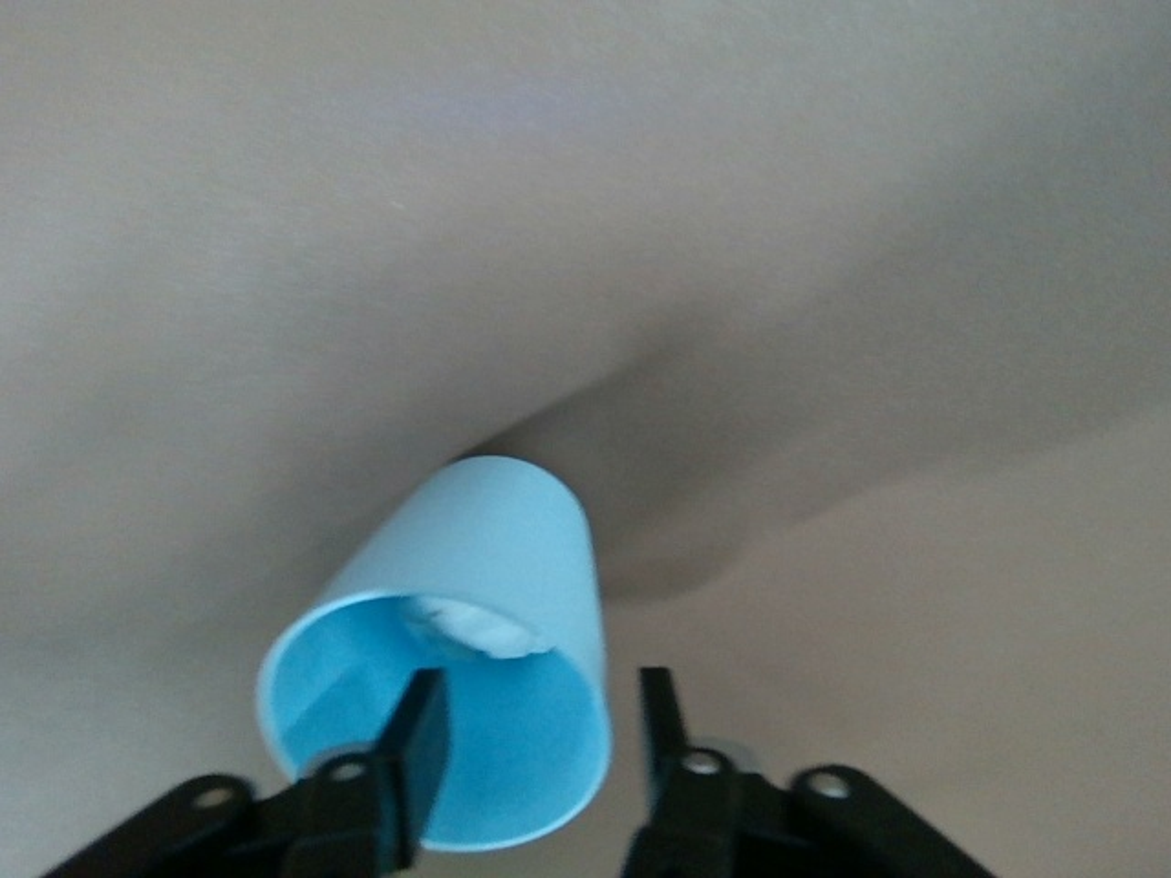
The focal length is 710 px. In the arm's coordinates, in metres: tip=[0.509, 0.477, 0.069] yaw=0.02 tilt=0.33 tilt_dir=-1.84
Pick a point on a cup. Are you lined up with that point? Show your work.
Cup: at (496, 547)
Where the gripper would land: (576, 528)
Gap right in the image ≈ -0.011 m
Gap up in the image ≈ 0.033 m (measured parallel to the ground, though from here the point appears below the landing spot)
Image right, in the arm's axes = (cos(yaw), sin(yaw)) = (cos(0.02), sin(0.02)) = (1.000, 0.020)
Image up, in the arm's axes = (-sin(yaw), cos(yaw)) = (-0.020, 1.000)
Move = gap right × image right + gap up × image up = -0.011 × (1.000, 0.020) + 0.033 × (-0.020, 1.000) = (-0.012, 0.033) m
New position = tip + move = (0.509, 0.477) + (-0.012, 0.033) = (0.497, 0.510) m
Distance to move = √((-0.012)² + 0.033²) = 0.035 m
Lined up (within 0.02 m)? 0.035 ≥ 0.02, so no
